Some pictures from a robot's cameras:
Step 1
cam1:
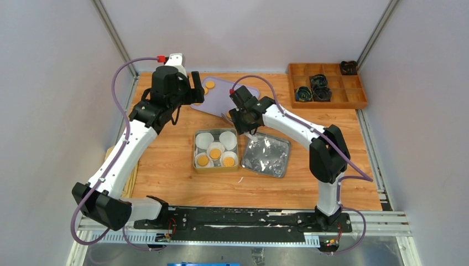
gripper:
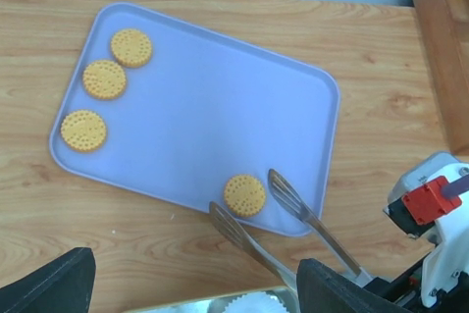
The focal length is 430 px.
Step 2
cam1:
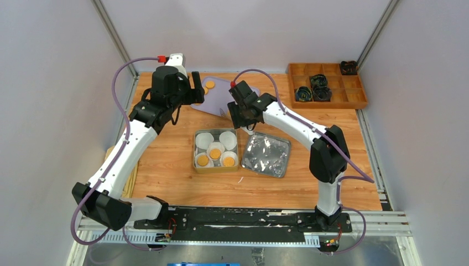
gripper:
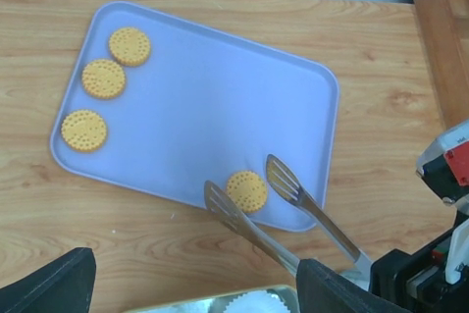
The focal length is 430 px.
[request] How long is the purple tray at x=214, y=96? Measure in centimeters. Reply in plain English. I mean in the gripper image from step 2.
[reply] Tip to tip, the purple tray at x=214, y=96 measures about 31.4 centimeters.
